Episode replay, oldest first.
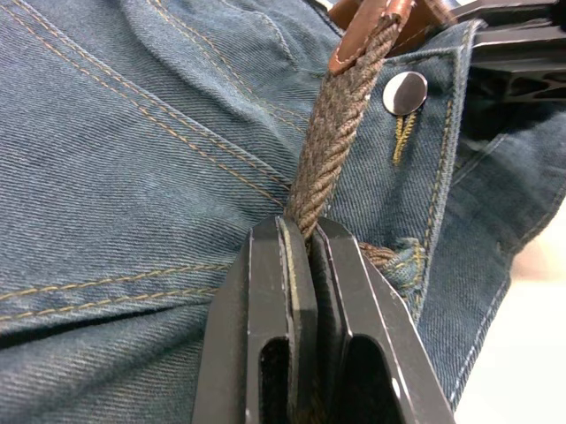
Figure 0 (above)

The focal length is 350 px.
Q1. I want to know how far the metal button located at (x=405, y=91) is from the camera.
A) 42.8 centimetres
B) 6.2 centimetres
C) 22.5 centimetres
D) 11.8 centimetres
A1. D

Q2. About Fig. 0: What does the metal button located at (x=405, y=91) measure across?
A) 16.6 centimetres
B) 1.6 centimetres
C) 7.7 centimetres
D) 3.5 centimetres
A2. B

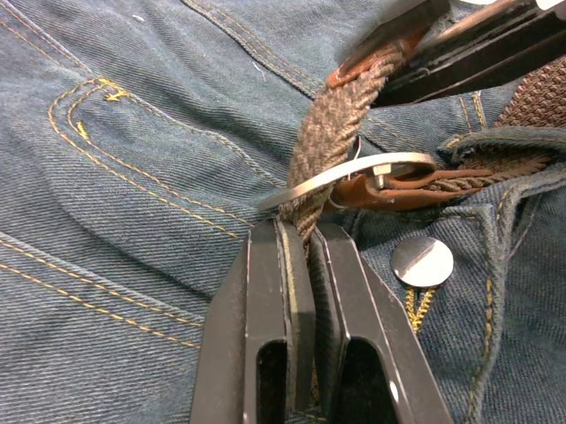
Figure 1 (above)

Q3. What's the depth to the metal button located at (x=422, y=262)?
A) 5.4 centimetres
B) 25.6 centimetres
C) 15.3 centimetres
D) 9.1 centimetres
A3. D

